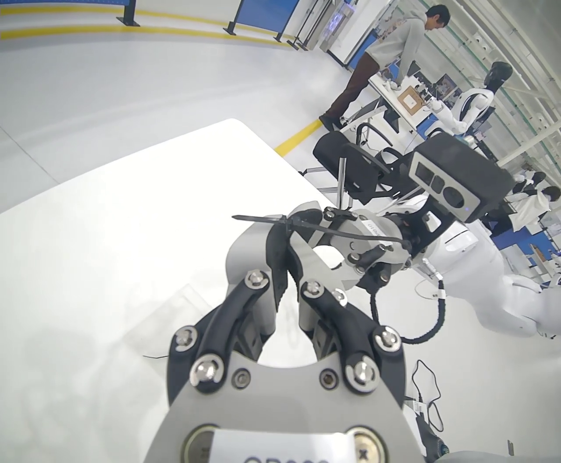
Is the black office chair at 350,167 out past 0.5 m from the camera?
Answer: Yes.
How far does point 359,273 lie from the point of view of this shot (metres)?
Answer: Around 0.184 m.
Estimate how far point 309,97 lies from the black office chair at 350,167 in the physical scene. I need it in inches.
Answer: Around 98.4 in.
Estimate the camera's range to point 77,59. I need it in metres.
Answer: Around 1.204 m.
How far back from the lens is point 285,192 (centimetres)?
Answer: Around 56.0 cm.
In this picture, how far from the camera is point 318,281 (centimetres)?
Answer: Around 8.9 cm.
